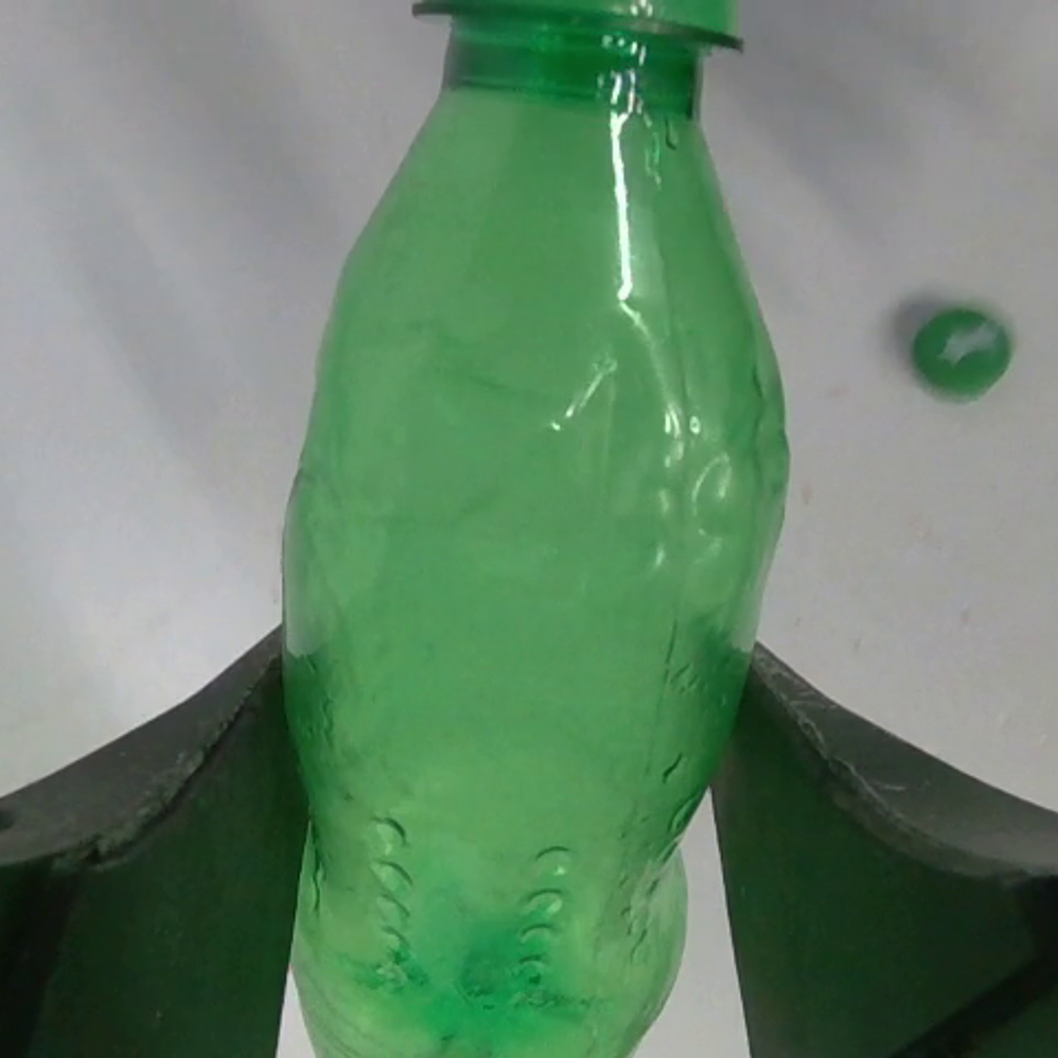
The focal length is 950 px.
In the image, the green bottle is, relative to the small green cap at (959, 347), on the left.
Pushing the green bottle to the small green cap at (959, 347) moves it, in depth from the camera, farther
